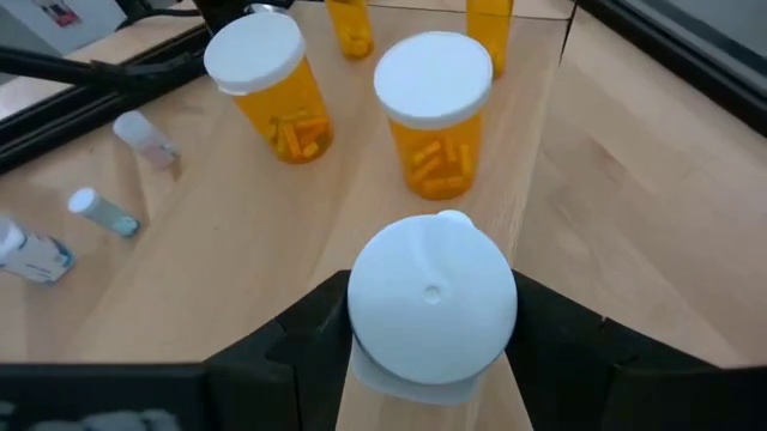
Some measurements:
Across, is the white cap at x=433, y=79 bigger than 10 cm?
no
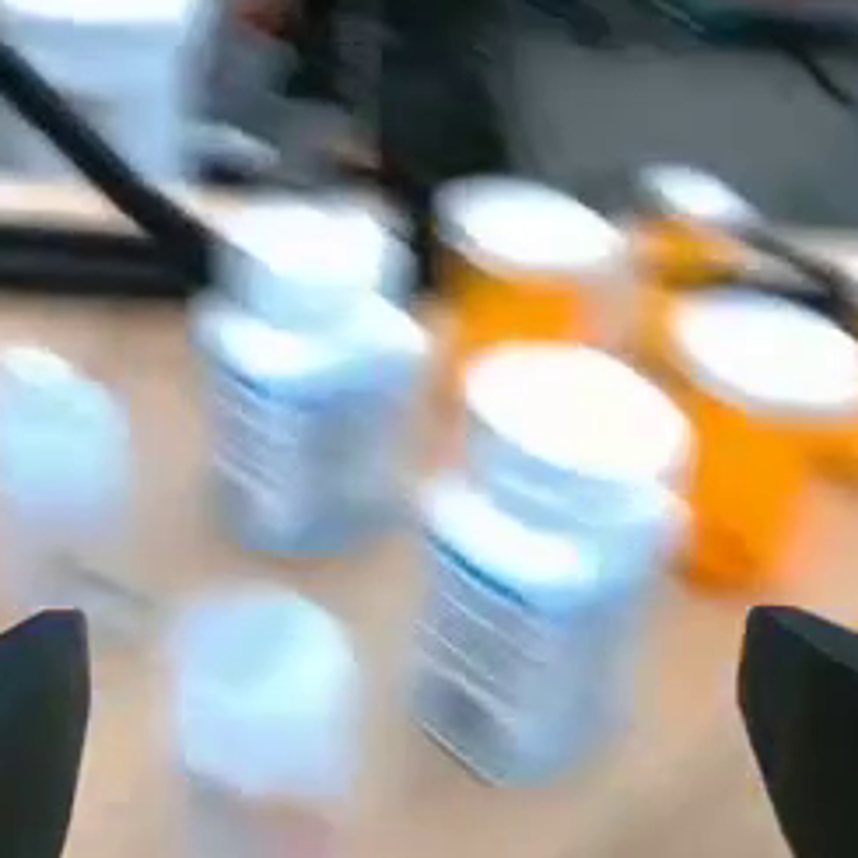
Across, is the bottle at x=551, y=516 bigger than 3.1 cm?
yes
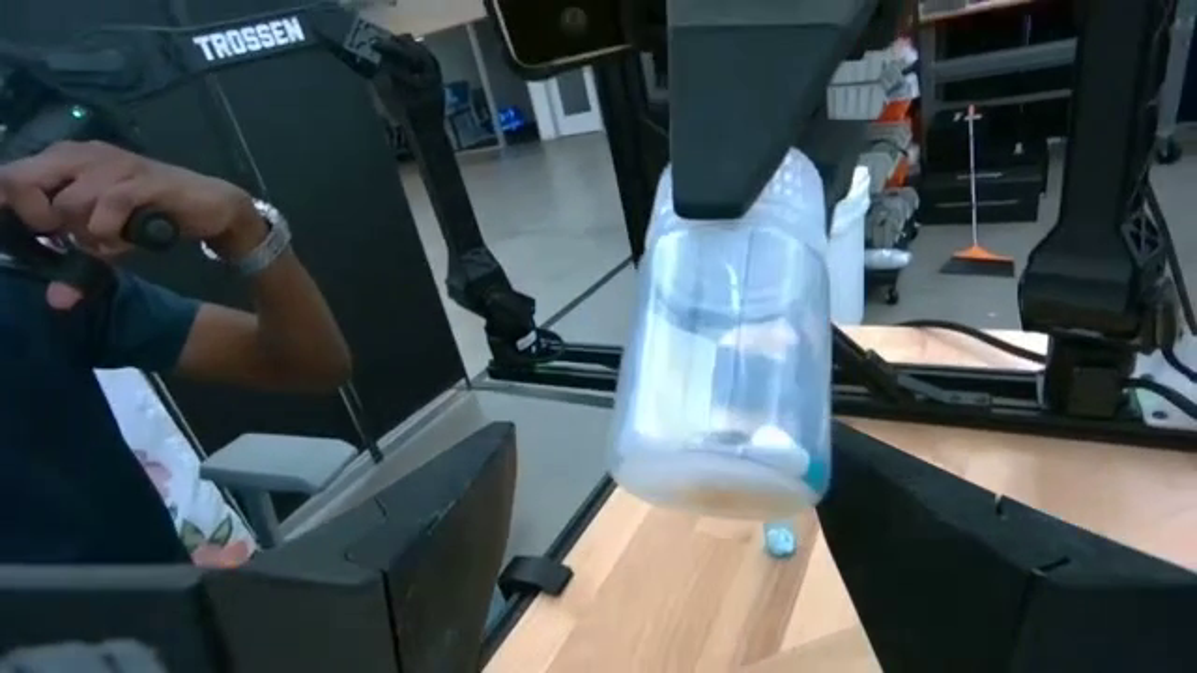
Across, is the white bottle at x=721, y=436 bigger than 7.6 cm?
no
